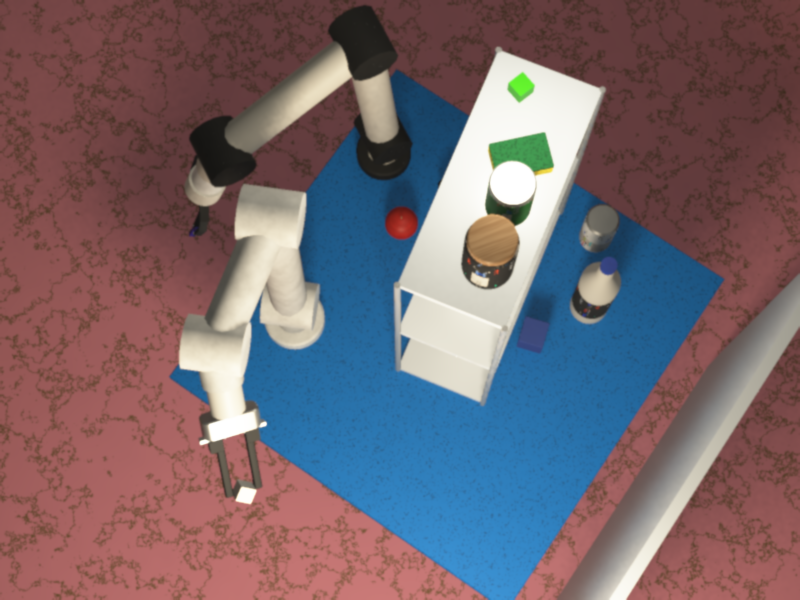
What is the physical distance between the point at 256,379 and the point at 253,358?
43mm

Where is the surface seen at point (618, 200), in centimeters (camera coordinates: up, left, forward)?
(24.8, -54.4, 365.6)

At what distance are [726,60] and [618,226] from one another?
3.529 ft

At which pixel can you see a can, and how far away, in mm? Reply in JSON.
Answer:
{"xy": [511, 192], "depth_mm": 2214}

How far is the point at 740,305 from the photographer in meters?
3.589

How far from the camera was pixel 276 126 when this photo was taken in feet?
8.174

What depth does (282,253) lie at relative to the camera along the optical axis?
243.3 cm

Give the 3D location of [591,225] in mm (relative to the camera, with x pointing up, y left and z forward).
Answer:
(146, -374, 2867)

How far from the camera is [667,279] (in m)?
2.966

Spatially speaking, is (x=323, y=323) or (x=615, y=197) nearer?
(x=323, y=323)

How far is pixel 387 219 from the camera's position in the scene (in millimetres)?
2946

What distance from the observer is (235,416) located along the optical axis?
2.415m

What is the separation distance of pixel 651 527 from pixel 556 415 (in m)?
0.569

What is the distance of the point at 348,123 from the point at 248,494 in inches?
56.81

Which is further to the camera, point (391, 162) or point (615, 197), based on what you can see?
point (615, 197)

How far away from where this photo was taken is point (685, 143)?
3.694 meters

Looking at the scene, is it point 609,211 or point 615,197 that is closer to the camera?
point 609,211

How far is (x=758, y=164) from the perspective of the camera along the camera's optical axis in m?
3.679
